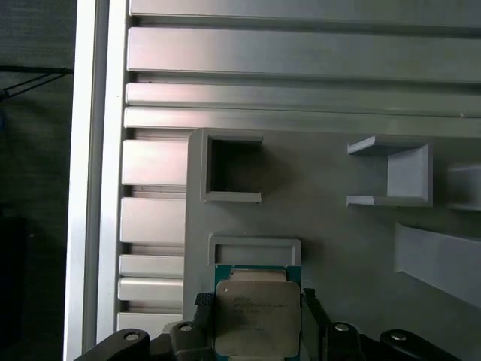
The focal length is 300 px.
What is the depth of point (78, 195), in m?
0.206
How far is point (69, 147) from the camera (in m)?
1.068
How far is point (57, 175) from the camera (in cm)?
106.3
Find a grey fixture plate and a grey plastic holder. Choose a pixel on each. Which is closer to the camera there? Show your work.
Grey fixture plate: at (304, 173), depth ≈ 20.1 cm
Grey plastic holder: at (408, 184), depth ≈ 17.7 cm
Compare the depths: 17.7 < 20.1
Closer to the camera: grey plastic holder
